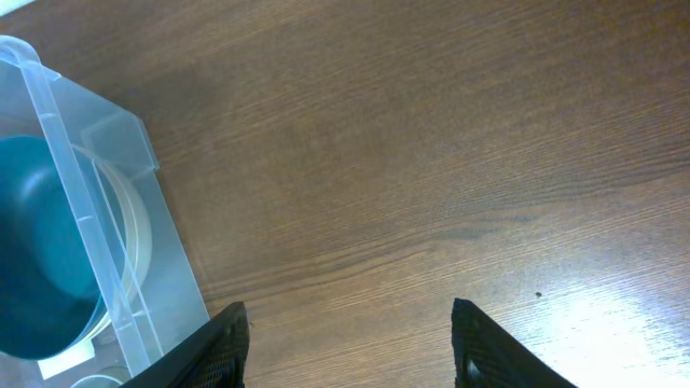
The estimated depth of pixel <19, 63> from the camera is 25.7 cm.
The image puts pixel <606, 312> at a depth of 31.4 cm.
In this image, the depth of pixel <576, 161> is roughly 32.4 cm.
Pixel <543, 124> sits 33.0 cm from the camera.
